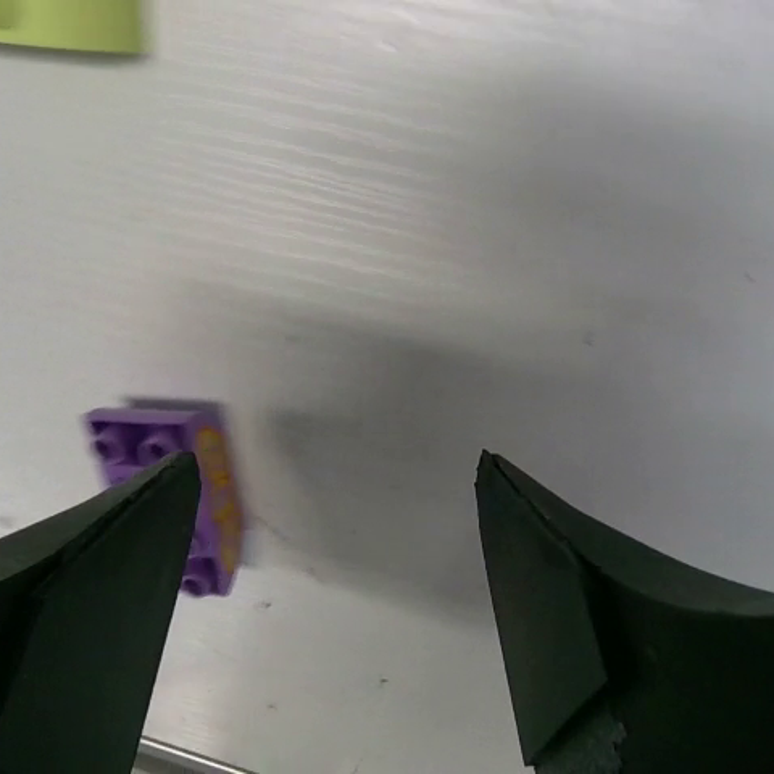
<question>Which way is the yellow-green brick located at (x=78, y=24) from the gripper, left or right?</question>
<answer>left</answer>
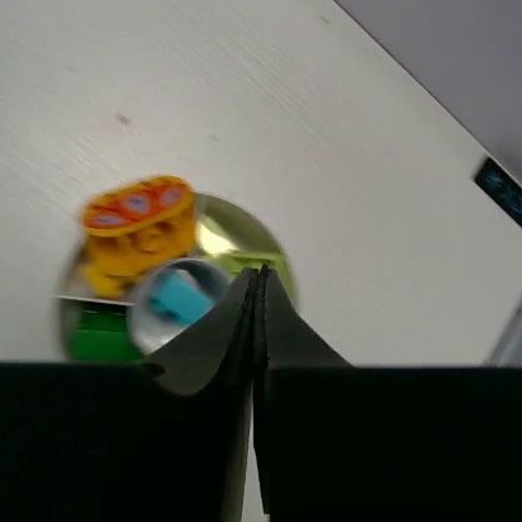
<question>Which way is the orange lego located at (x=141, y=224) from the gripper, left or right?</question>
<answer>left</answer>
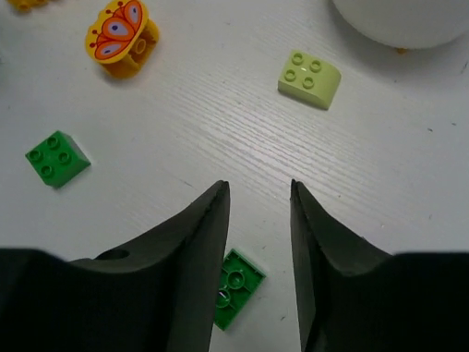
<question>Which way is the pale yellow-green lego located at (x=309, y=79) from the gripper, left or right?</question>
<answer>right</answer>
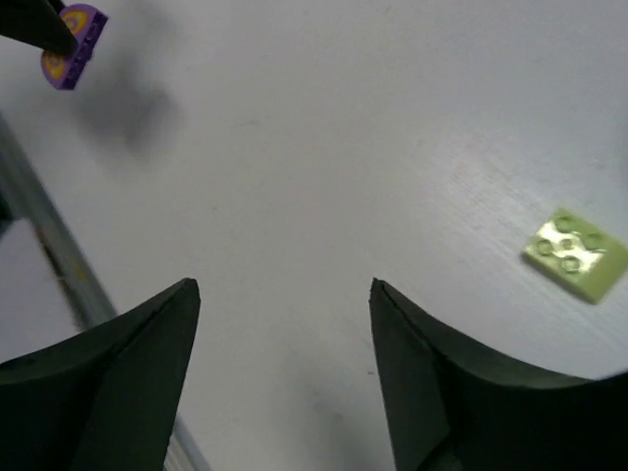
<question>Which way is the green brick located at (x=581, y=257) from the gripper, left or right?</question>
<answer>right</answer>
